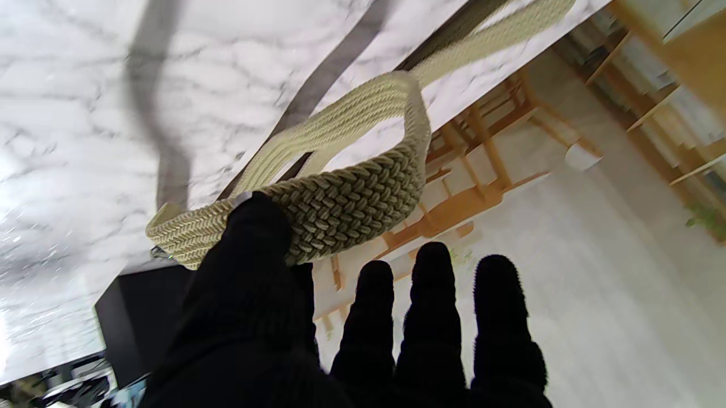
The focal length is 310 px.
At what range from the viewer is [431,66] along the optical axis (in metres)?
0.271

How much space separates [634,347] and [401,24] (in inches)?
23.33

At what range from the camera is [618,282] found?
506 mm

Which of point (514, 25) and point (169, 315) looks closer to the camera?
point (514, 25)

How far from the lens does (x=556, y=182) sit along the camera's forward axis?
0.571m

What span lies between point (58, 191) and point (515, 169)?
66.1 cm

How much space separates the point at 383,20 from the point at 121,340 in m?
0.543

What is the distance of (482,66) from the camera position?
0.355m

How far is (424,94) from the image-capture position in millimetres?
359

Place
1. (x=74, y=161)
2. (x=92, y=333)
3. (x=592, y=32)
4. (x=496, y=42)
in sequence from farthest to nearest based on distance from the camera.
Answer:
(x=92, y=333), (x=592, y=32), (x=496, y=42), (x=74, y=161)

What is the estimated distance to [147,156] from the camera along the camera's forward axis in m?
0.249

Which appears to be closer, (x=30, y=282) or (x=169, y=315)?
(x=30, y=282)

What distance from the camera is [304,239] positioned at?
114 mm

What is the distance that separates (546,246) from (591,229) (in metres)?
0.076

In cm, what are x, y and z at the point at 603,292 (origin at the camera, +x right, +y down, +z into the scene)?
(41.3, 12.6, 51.2)

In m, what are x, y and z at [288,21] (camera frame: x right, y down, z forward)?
(-0.042, -0.123, 0.194)

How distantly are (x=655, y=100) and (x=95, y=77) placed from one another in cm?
76.1

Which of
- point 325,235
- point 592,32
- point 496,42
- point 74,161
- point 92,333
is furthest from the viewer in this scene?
point 92,333

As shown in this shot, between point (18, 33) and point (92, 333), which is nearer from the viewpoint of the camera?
point (18, 33)

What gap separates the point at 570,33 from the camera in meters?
0.595

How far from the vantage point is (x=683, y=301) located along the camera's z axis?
0.466 meters

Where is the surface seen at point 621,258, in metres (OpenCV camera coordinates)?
(0.441, 0.068, 0.509)

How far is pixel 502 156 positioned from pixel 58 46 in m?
0.644
